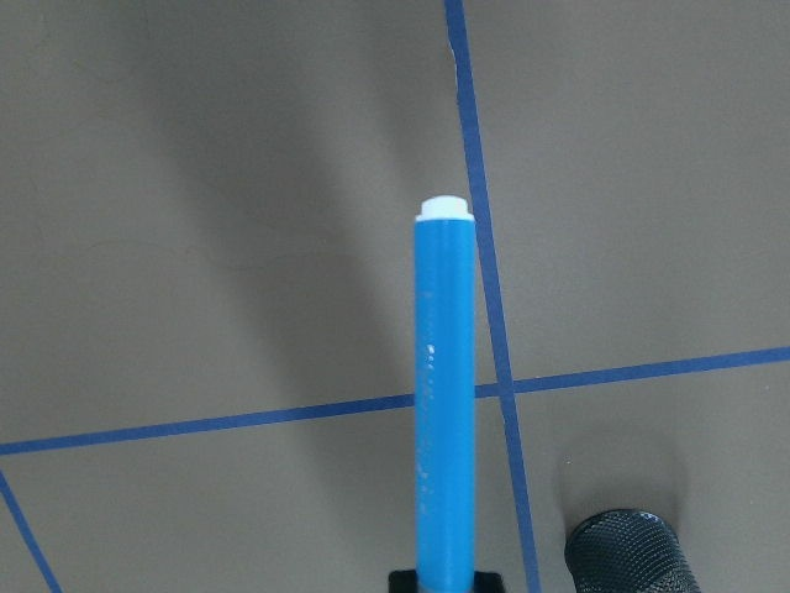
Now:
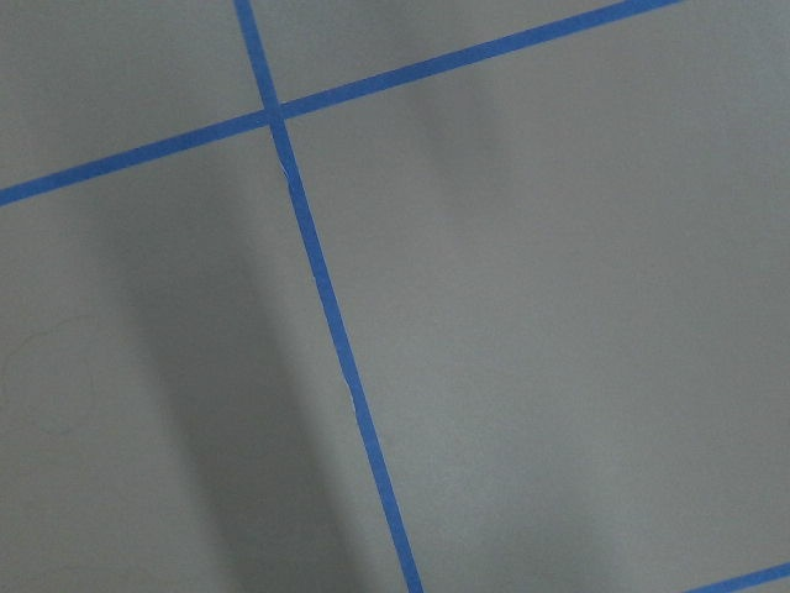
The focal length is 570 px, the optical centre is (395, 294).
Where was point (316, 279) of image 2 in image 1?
out of view
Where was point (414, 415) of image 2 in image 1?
[525, 102]
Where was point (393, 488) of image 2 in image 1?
[486, 190]
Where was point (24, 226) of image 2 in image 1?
out of view
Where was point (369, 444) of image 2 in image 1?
[466, 132]
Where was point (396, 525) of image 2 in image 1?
[483, 233]
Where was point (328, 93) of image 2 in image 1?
out of view
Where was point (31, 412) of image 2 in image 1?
[76, 53]
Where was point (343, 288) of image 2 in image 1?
out of view
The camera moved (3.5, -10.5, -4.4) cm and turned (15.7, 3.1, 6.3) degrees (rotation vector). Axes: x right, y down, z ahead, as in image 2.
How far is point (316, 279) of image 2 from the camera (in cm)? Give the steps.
Match in image 1: out of view, so can't triangulate
Depth ≈ 37.4 cm
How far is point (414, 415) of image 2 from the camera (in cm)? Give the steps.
Match in image 1: (525, 102)
Lens distortion: small
Without the rotation = (525, 102) rotated by (-15.7, -3.1, -6.3) degrees = (475, 255)
Disparity in y = 255 − 415 = -160 px
Pixels from centre = 255 − 294 = -39 px
Depth = (focal length × move down − pixels from centre × move ahead) / disparity = (570 × (-10.5) − (-39) × (-4.4)) / (-160) = (-5985 − 171.6) / (-160) = -6156.6 / (-160) = 38.5 cm
